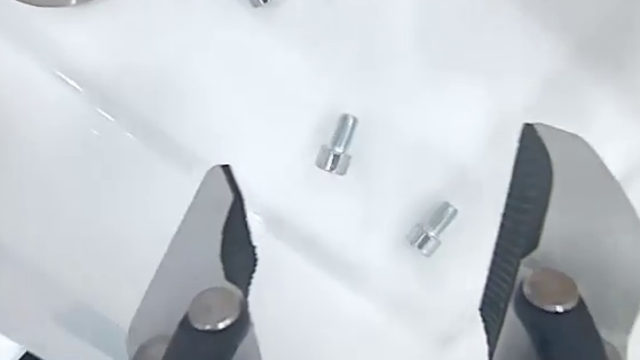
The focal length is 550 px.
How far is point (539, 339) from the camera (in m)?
0.079
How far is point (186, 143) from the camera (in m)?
0.213
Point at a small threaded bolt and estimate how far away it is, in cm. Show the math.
Pixel: (425, 237)
Endpoints: (417, 249), (450, 204)
Apparent span = √((450 - 417)² + (249 - 204)²) = 56 px
Physical span ≈ 2.4 cm
Depth = focal length × physical span / apparent span = 550 × 2.4 / 56 = 23.6 cm
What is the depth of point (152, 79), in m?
0.204
